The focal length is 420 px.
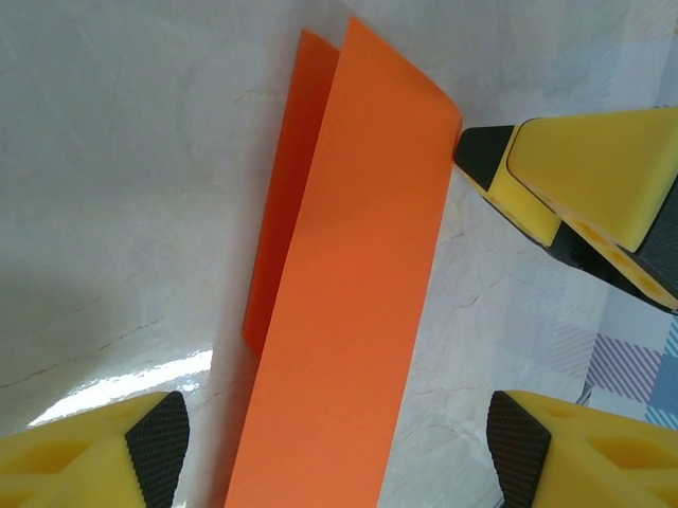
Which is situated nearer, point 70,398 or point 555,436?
point 555,436

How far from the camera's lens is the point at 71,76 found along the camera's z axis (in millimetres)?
83

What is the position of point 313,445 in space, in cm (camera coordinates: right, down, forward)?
(-0.7, 7.0, 15.2)

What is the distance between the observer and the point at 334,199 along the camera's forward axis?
130 millimetres

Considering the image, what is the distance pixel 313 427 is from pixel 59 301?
9.5cm

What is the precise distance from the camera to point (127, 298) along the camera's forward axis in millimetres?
102

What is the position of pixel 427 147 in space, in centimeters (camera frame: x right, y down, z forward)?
(3.6, -4.1, 15.9)

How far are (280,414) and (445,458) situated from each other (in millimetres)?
190

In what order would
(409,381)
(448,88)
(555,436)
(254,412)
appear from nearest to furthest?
(555,436) → (254,412) → (448,88) → (409,381)

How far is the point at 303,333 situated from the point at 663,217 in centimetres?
10.1

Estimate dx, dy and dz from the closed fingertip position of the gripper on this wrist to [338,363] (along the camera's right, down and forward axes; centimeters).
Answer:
(0.1, 0.4, 5.8)

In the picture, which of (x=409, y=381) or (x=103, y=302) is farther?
(x=409, y=381)

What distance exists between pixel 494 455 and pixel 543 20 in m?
0.25

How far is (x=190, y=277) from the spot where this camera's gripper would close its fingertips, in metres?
0.05

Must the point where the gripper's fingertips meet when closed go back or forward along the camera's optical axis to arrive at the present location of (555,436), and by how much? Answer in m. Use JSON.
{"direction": "back", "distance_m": 0.025}

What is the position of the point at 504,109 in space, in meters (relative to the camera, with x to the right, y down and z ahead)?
(0.093, -0.079, 0.225)

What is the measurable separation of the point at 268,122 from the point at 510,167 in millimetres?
70

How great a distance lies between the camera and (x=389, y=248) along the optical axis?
15.6cm

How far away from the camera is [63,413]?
0.10m

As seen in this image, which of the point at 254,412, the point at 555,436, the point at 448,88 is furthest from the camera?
the point at 448,88

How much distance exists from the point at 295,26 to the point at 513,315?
26.7 cm

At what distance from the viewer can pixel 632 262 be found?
108mm

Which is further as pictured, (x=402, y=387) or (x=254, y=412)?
(x=402, y=387)

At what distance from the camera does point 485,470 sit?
1.150 feet

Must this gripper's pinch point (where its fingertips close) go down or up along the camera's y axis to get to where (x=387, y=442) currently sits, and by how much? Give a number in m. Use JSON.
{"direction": "down", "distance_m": 0.051}

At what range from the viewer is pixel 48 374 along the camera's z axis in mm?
92

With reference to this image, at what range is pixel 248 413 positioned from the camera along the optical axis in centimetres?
12.7
